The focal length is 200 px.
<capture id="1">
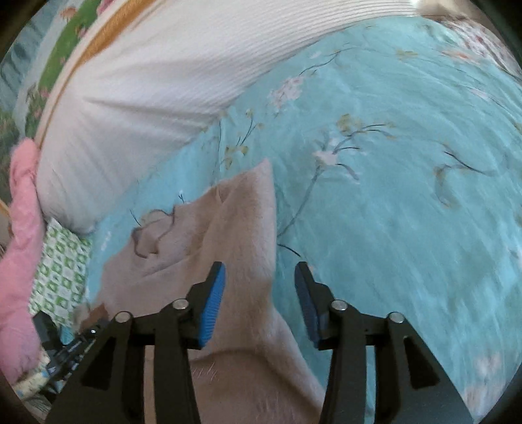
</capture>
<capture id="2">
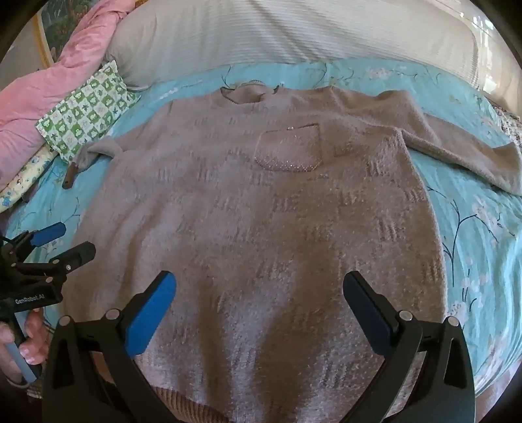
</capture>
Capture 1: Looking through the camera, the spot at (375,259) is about 4.6 inches away.
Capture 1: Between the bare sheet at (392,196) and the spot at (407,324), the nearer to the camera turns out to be the spot at (407,324).
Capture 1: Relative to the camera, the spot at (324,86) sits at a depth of 8.4 inches.
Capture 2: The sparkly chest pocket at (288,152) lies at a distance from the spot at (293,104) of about 5.6 inches.
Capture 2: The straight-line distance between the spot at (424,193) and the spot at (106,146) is 21.3 inches.
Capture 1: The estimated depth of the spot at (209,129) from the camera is 14.0 inches.
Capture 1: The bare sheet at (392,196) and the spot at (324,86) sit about 7.0 inches from each other.
